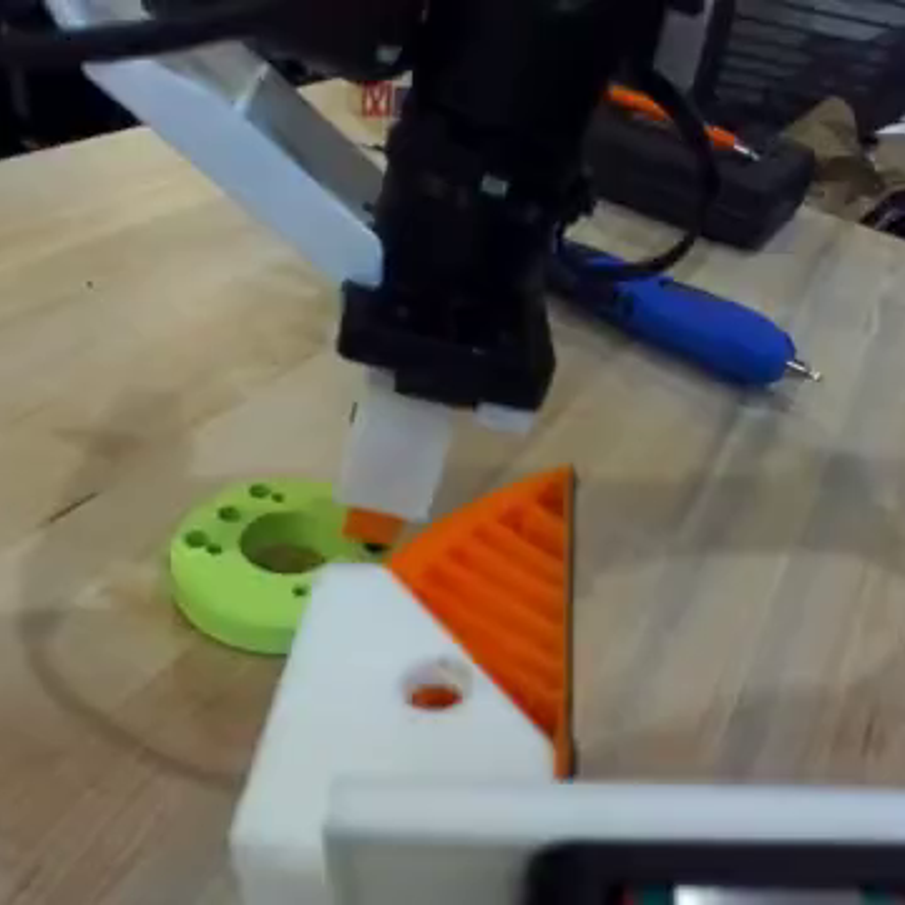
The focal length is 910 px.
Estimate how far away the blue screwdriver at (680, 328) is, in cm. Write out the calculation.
True span: about 4.4 cm
Opposite edges: (669, 354), (698, 290)
Span in the image = sqrt((698 - 669)^2 + (354 - 290)^2) = 70 px
Distance from the camera = focal length * true span / span in the image = 910 * 4.4 / 70 = 57.2 cm
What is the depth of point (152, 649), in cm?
33.6
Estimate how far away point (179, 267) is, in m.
0.570
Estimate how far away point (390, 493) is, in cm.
30.5
